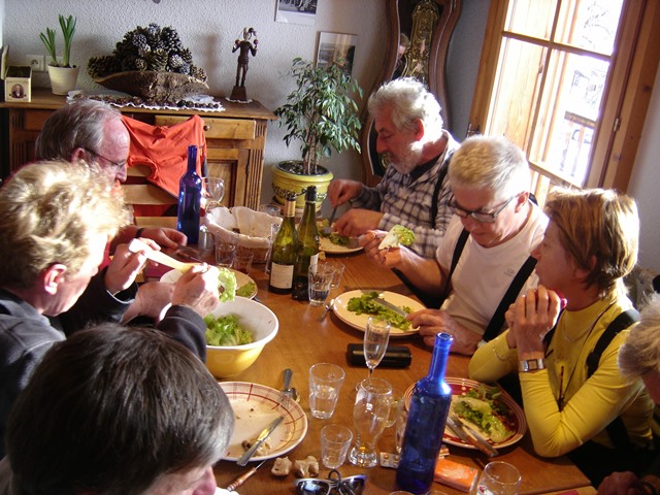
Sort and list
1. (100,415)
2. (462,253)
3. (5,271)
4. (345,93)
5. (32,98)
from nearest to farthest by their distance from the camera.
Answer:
(100,415) → (5,271) → (462,253) → (32,98) → (345,93)

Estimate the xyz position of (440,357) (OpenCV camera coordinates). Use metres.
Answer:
(0.21, 0.21, 1.27)

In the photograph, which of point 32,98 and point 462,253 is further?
point 32,98

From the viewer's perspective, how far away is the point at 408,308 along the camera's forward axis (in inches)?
83.6

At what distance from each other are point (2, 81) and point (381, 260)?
234cm

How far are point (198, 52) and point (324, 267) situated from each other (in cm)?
266

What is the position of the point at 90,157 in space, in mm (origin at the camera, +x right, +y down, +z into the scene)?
(-798, -300, 2223)

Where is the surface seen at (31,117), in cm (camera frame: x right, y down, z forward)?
(-157, -69, 351)

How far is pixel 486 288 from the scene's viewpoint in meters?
2.25

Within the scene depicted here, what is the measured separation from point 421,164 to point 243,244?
1.03 meters

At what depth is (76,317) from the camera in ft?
5.83

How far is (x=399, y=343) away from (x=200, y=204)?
3.20 feet

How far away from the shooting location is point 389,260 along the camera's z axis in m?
2.33

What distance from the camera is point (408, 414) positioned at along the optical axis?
1.36 metres

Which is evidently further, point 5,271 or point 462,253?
point 462,253

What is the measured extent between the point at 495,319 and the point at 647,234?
3.20 ft

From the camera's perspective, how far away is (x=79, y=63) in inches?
158

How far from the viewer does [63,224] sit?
1.29 metres

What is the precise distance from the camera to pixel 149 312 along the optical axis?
194 cm

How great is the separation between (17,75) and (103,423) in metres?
3.33

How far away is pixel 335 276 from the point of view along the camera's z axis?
219 centimetres

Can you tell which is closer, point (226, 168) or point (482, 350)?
point (482, 350)

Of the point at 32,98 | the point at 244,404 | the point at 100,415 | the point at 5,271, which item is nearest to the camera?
the point at 100,415
